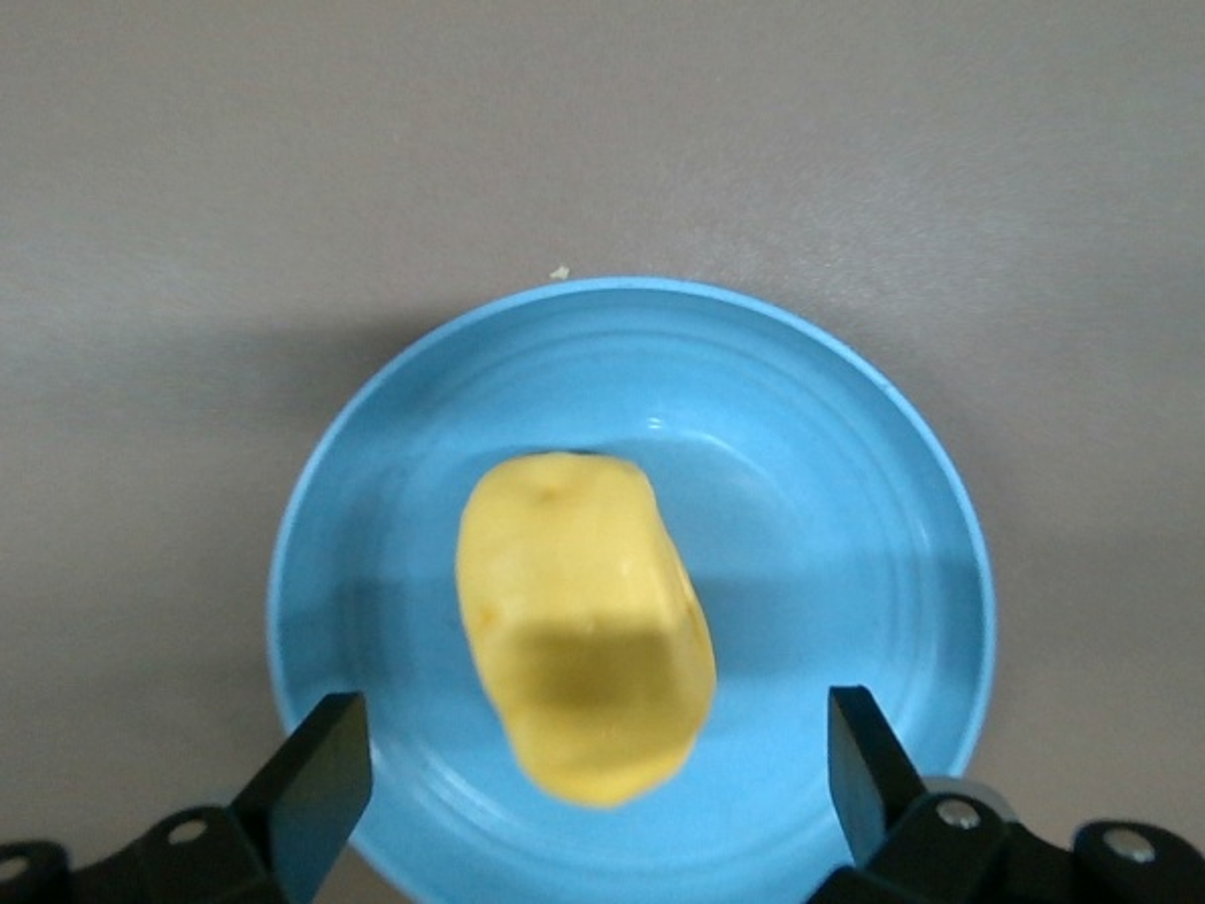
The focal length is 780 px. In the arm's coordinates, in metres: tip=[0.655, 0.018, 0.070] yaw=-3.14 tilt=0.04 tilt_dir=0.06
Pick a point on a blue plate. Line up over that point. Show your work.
Blue plate: at (822, 525)
Going straight down, the gripper lands at: (607, 663)
Offset right in the picture ~ 0.058 m
Offset up in the picture ~ 0.023 m
Picture right, in the arm's axes = (cos(yaw), sin(yaw)) = (cos(-3.14), sin(-3.14)) = (-1.000, -0.002)
Picture up, in the arm's axes = (-sin(yaw), cos(yaw)) = (0.002, -1.000)
Move = offset right * picture right + offset up * picture up = 0.058 * (-1.000, -0.002) + 0.023 * (0.002, -1.000) = (-0.058, -0.023) m
Goal = tip + move = (0.655, 0.018) + (-0.058, -0.023) = (0.597, -0.005) m
Length of the move = sqrt((-0.058)**2 + (-0.023)**2) = 0.062 m
Lined up already (within 0.02 m)? 0.062 >= 0.02, so no
